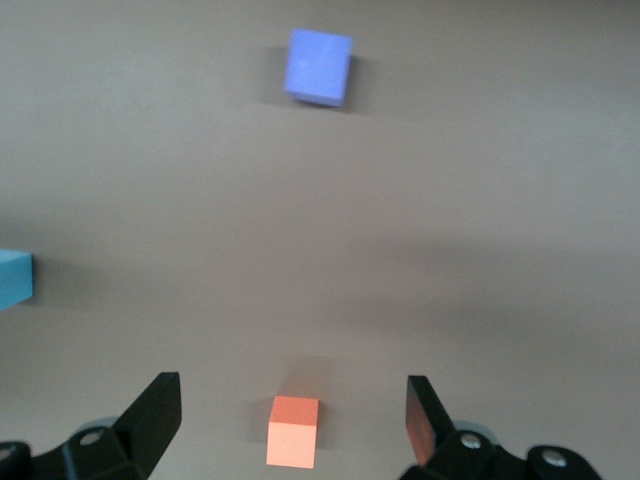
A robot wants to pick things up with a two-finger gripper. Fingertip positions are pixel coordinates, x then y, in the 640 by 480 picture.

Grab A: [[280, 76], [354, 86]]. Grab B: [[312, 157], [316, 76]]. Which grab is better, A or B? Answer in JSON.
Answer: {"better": "A", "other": "finger_hits_object"}

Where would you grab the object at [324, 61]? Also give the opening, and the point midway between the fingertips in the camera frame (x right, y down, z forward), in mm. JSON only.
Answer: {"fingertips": [[281, 65], [355, 76]], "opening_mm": 80, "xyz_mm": [-4, -184, 416]}

